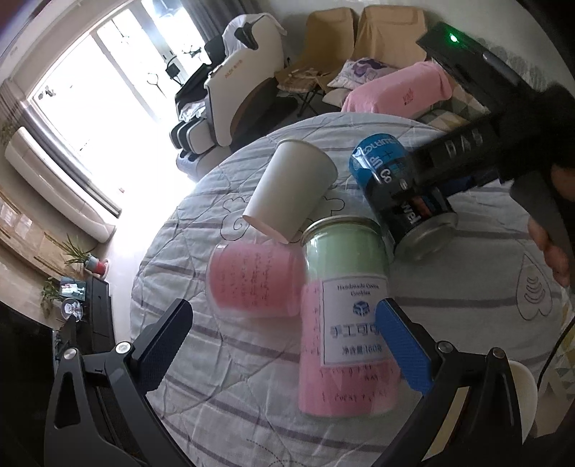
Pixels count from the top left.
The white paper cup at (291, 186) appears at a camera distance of 18 centimeters.
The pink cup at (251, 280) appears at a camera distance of 16 centimeters.
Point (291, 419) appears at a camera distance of 13 centimeters.
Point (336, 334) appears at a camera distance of 11 centimeters.
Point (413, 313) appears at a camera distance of 15 centimeters.
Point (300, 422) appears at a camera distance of 13 centimeters.
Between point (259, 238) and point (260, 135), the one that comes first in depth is point (259, 238).
